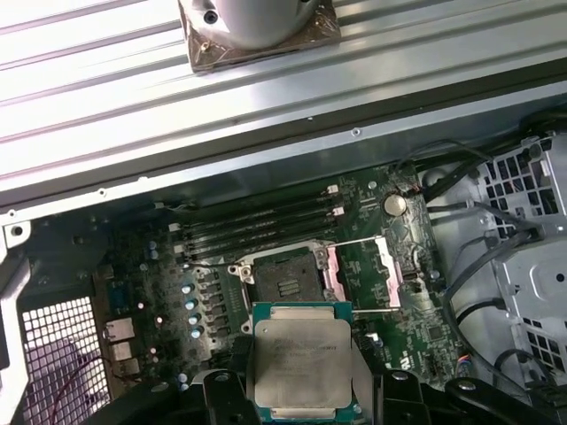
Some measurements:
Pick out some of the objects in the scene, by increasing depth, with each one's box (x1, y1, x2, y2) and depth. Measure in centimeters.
black cable: [519, 109, 567, 133]; 28.2 cm
black cable: [493, 348, 556, 388]; 30.5 cm
black cable: [427, 202, 533, 228]; 31.1 cm
black cable: [414, 131, 522, 172]; 31.1 cm
black cable: [393, 139, 493, 173]; 31.3 cm
black cable: [456, 298, 506, 325]; 32.4 cm
green computer motherboard: [97, 166, 458, 388]; 32.8 cm
black cable: [423, 158, 485, 203]; 33.9 cm

